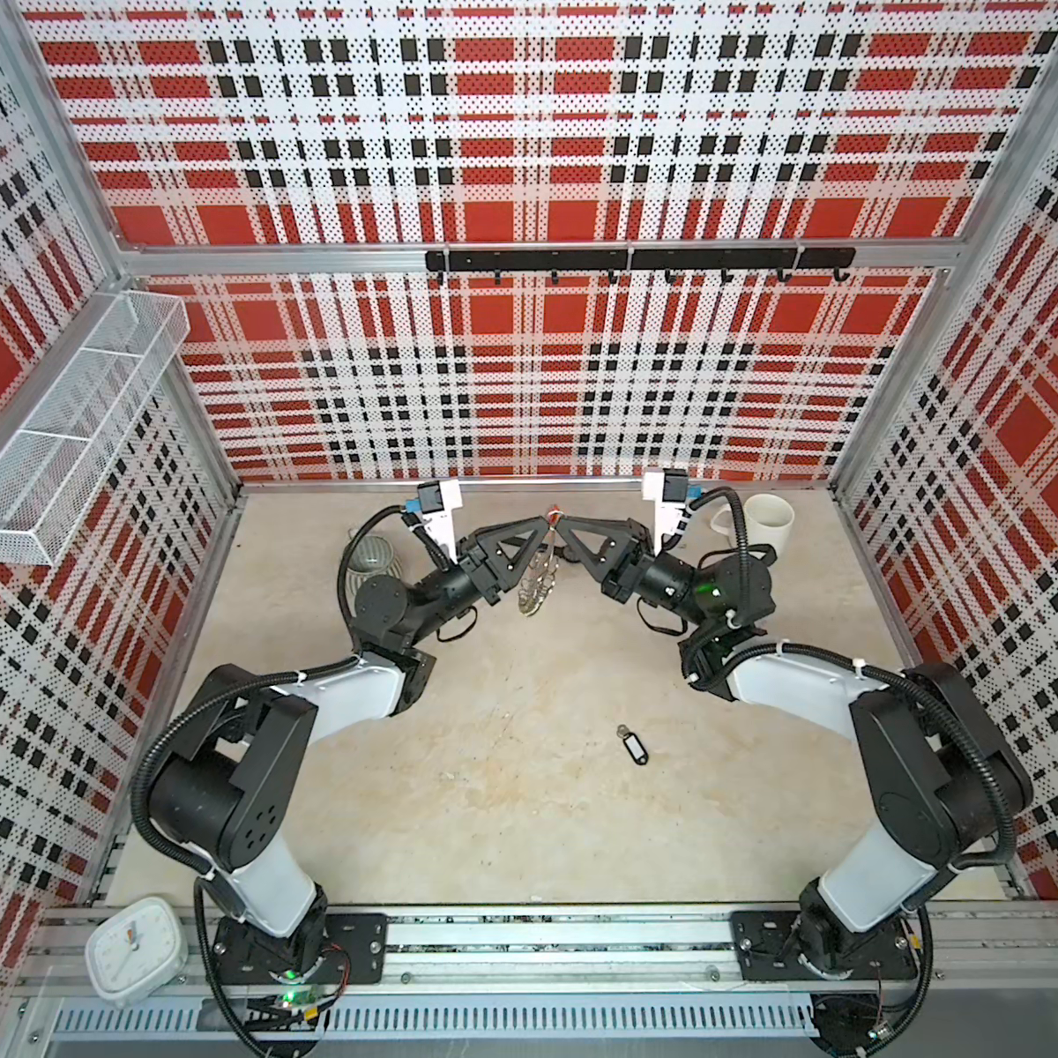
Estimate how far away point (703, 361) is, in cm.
109.9
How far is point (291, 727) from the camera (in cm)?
48.3
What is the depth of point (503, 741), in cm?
91.9
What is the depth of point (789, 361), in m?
1.088
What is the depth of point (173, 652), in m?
1.074
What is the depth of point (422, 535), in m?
0.703
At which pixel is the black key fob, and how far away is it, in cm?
(630, 741), 90.9 cm
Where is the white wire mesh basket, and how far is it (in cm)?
(129, 353), 82.2 cm
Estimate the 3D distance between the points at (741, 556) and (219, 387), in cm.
93.8
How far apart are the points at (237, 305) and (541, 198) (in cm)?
49.0
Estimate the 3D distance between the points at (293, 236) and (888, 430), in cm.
102.5
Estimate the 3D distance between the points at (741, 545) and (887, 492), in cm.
73.8
